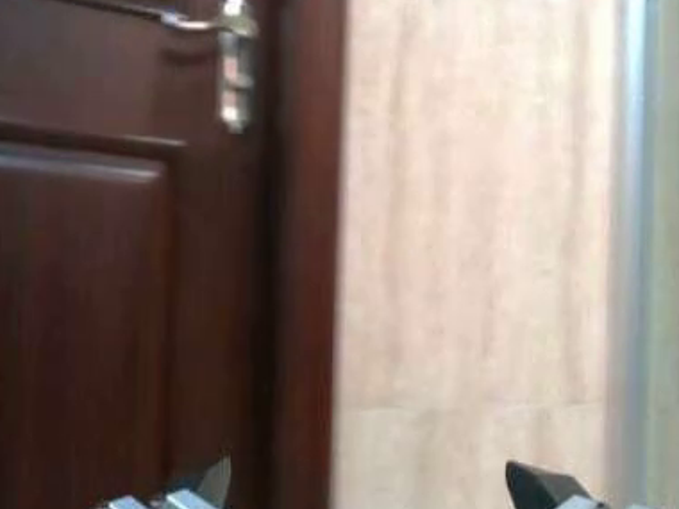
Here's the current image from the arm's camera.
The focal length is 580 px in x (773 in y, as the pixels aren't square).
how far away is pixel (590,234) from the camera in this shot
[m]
0.912
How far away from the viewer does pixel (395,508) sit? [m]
0.764
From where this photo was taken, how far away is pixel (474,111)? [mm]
841
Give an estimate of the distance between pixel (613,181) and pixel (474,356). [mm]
336
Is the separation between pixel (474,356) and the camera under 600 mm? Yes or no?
no
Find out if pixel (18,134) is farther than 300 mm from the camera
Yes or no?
yes
